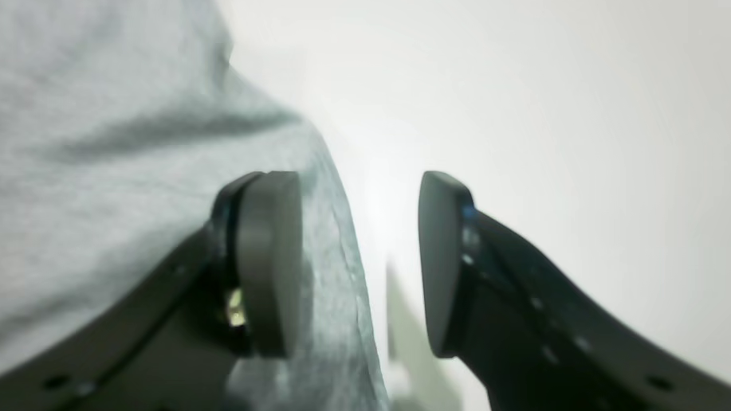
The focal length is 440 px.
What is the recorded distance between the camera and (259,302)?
0.278ft

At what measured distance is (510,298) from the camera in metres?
0.070

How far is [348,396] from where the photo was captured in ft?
0.589

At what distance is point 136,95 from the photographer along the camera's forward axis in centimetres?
20.5

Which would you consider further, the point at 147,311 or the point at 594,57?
the point at 594,57

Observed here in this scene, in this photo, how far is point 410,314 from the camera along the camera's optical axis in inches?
7.42

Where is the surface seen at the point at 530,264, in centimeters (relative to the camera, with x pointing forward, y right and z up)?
(7.6, 2.9, -1.1)

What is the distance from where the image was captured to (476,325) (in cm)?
8.4

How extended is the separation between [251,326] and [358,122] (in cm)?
13.6

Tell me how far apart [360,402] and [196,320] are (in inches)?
4.84

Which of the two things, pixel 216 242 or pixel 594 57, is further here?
pixel 594 57

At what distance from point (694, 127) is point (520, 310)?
208mm

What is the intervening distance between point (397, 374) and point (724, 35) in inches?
9.47

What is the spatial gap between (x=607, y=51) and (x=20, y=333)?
0.976 ft

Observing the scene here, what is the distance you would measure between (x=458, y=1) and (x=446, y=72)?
40mm

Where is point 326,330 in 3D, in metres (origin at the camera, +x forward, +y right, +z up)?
(0.184, -0.016, -0.053)

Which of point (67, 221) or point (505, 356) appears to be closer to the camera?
point (505, 356)

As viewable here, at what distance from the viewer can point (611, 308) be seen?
19.1cm

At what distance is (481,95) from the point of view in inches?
8.33

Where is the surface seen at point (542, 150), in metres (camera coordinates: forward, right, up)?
(0.206, 0.085, 0.026)

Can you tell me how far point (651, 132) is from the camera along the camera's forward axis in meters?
0.210
